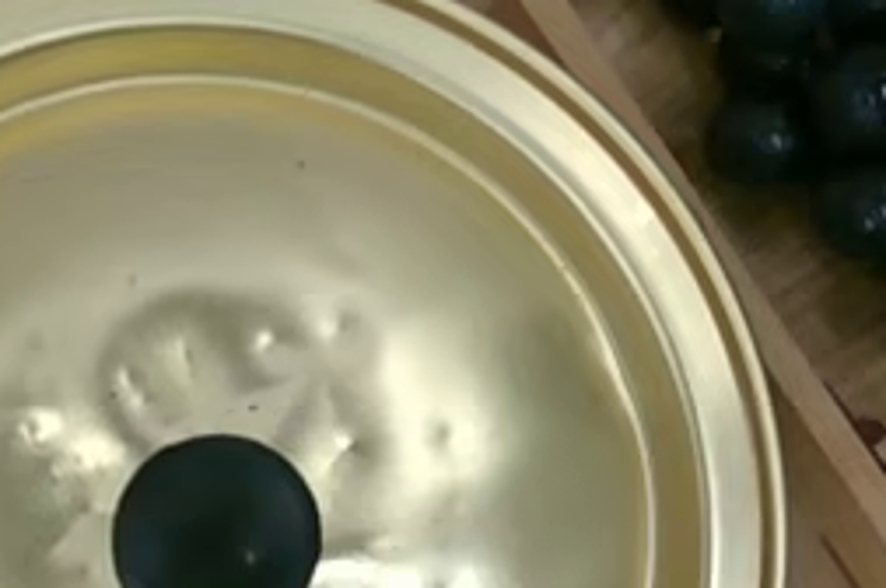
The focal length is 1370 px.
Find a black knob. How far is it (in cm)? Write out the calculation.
Position in the image: (218, 533)
Endpoints: (113, 537), (320, 537)
Size in the image = 320 - 113 = 207 px
Real size ≈ 2.7 cm
Distance from the camera = focal length × real size / size in the image = 1370 × 2.7 / 207 = 17.9 cm
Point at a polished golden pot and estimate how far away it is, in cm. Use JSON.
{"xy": [89, 208], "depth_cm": 19.2}
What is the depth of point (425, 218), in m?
0.20
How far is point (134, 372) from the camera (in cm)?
18.8
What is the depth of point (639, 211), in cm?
20.9
